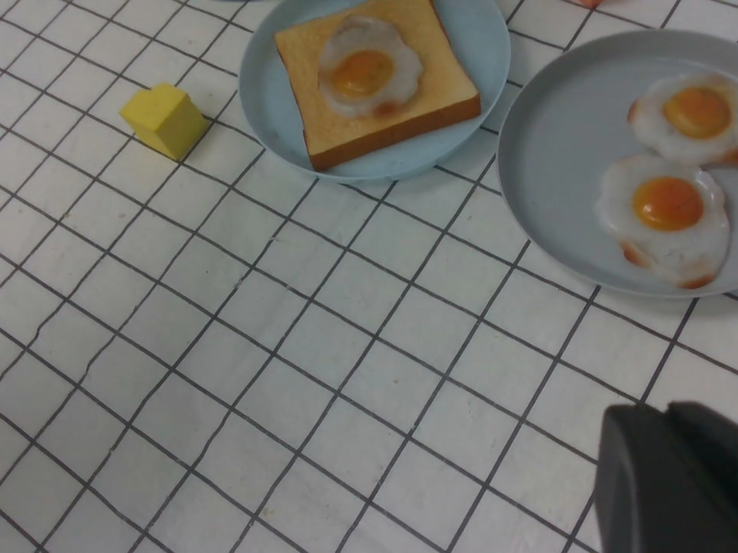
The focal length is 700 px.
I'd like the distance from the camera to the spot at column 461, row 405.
Roughly 38.6cm
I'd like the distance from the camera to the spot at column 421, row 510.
Roughly 36.6cm
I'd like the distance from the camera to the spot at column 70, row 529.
Roughly 39.6cm
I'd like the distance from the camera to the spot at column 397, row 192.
Roughly 45.5cm
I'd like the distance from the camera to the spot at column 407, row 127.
Roughly 45.8cm
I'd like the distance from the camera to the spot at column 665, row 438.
Roughly 9.6cm
